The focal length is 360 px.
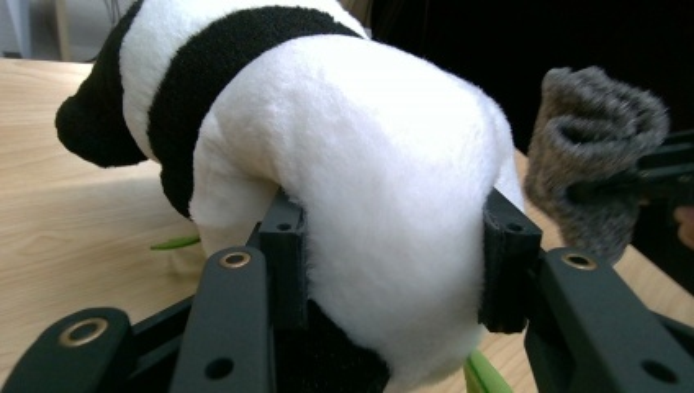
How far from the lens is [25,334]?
6.29 inches

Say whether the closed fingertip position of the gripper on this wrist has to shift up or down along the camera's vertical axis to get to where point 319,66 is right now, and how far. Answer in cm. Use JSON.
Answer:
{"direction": "up", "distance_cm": 3.4}

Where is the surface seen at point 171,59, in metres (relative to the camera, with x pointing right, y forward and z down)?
(-0.051, 0.101, -0.039)

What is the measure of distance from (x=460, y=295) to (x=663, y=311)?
0.473 meters

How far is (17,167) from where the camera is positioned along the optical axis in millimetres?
214

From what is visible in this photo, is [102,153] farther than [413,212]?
Yes

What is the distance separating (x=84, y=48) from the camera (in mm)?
1298

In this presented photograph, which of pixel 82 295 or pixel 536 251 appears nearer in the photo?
pixel 536 251

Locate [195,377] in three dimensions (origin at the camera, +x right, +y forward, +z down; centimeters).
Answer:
(-2.0, 4.6, 2.3)

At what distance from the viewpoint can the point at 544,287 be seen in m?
0.070

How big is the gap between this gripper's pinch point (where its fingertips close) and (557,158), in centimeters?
21.2

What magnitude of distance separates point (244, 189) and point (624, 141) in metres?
0.265

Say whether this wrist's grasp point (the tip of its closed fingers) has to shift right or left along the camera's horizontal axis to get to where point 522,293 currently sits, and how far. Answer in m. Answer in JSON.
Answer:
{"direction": "right", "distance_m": 0.030}

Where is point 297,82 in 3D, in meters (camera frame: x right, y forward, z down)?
(-0.012, 0.086, -0.027)

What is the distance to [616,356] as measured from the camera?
4.9 centimetres

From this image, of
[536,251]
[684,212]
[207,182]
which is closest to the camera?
[536,251]

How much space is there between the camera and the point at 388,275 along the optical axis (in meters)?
0.081

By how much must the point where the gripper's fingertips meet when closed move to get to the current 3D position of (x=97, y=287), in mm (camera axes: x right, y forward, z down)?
(-141, 74, 46)

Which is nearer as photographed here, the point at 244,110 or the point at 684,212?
the point at 244,110

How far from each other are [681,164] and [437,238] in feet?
0.988

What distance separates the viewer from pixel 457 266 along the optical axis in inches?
3.24

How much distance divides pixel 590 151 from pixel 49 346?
0.962 ft

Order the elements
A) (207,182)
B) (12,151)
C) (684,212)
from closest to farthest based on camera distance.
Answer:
(207,182) < (12,151) < (684,212)

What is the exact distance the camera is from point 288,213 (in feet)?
0.271

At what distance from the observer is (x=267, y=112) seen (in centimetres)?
8.6

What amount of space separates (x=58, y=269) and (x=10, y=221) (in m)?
0.040

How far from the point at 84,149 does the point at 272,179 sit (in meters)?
0.135
